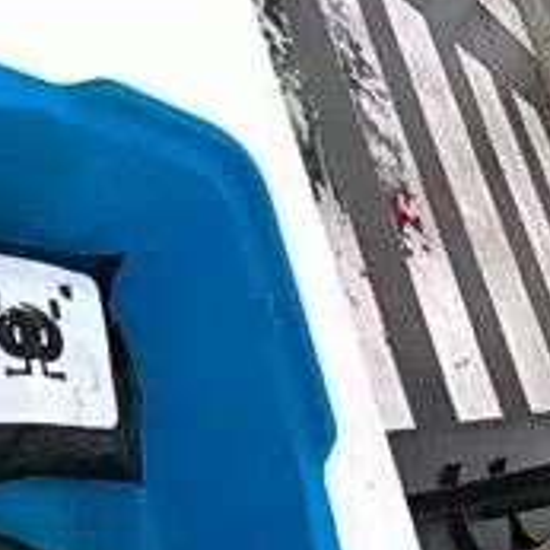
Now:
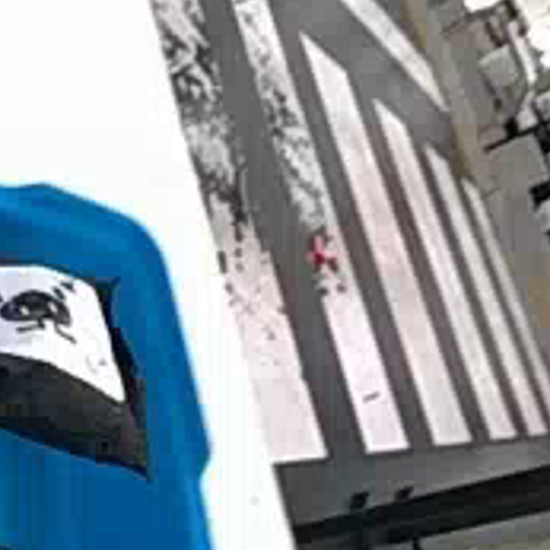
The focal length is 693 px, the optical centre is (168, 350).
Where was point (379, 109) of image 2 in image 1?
[461, 55]
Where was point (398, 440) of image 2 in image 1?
[492, 408]
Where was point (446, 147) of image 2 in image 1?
[536, 93]
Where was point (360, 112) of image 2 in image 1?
[441, 59]
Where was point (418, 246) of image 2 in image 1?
[507, 200]
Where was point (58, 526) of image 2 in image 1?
[141, 525]
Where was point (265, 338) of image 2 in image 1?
[346, 303]
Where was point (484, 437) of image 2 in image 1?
out of view
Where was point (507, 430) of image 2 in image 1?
out of view
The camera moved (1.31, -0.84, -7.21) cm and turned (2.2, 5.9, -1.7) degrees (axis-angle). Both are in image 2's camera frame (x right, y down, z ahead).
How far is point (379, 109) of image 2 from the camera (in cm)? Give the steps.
In image 1: (461, 55)
Lens distortion: small
With the camera's turn undone = (461, 55) rotated by (-2.2, -5.9, 1.7) degrees = (384, 103)
Disparity in y = 103 − 109 = -6 px, too small to triangulate
Depth by eye ≈ 425.7 cm
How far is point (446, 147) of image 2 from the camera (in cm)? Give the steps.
In image 1: (536, 93)
Lens distortion: small
With the camera's turn undone = (536, 93) rotated by (-2.2, -5.9, 1.7) degrees = (452, 143)
Disparity in x = 452 − 446 = 6 px, too small to triangulate
Depth by eye ≈ 550.0 cm
